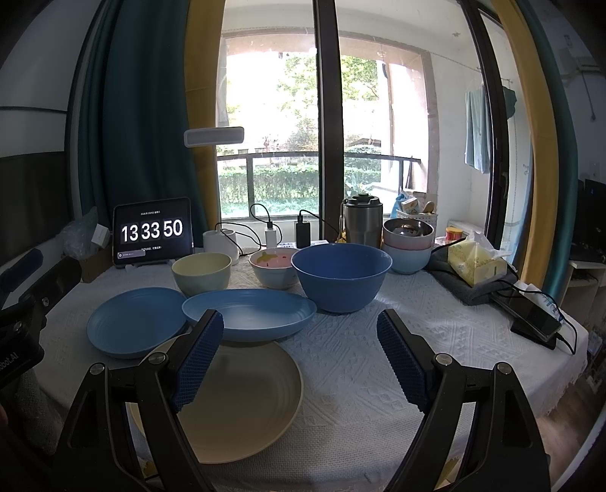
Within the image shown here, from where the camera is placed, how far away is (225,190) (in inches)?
82.11

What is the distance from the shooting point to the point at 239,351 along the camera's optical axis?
0.27 meters

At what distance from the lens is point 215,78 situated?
1.599ft

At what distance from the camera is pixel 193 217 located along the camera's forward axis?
618 millimetres

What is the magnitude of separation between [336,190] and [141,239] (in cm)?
61.3

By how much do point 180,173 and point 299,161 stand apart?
162.8 cm

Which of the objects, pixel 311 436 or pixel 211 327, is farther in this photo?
pixel 311 436

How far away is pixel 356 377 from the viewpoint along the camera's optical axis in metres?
0.24

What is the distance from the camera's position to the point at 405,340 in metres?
0.08

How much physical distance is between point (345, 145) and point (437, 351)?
2119 mm

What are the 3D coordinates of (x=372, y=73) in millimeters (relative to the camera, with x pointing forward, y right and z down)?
(1751, 714, -1721)

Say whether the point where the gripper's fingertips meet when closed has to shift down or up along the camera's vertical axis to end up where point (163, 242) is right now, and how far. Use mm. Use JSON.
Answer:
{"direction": "up", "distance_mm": 50}

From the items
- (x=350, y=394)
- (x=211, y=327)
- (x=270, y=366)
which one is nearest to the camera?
(x=211, y=327)

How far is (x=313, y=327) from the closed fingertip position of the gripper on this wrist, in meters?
0.22

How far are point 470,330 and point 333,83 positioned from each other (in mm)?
754

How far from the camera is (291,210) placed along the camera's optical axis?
221.6 centimetres

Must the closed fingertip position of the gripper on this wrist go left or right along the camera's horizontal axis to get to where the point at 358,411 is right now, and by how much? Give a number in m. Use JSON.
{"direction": "right", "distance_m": 0.059}

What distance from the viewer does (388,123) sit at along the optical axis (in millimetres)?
1954

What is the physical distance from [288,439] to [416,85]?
2706mm

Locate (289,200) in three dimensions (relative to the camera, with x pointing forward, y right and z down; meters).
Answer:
(2.179, -0.097, -0.444)

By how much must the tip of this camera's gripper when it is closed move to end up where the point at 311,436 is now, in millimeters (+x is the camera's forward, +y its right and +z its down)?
(37, 10, 141)

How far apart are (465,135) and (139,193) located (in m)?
2.76

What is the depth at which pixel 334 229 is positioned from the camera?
2.468 feet

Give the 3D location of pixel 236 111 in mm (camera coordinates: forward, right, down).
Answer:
(1497, -473, -1022)

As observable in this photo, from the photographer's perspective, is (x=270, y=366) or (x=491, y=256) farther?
(x=491, y=256)

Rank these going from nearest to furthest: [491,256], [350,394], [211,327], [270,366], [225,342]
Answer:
[211,327], [350,394], [270,366], [225,342], [491,256]
